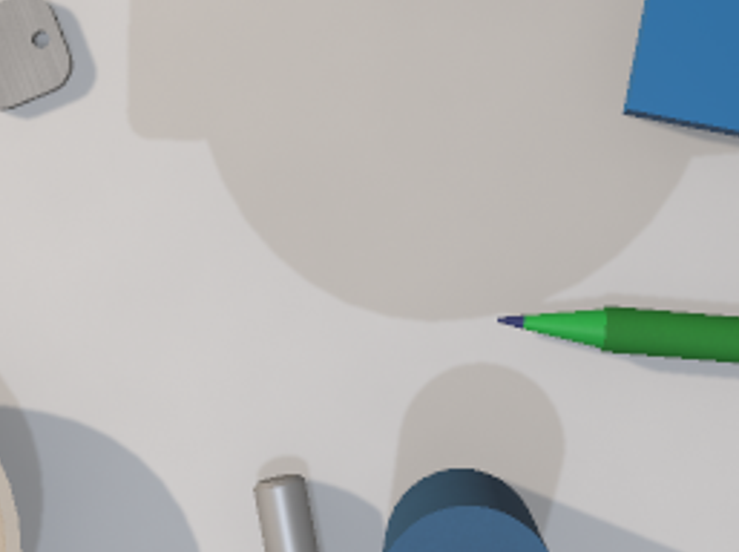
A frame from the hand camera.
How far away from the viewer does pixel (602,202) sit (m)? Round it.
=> 0.29
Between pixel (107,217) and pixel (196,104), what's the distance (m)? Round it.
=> 0.03
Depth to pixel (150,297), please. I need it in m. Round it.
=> 0.30
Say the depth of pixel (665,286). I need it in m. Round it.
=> 0.29
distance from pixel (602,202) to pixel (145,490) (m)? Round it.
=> 0.12
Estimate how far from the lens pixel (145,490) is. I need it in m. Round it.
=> 0.30
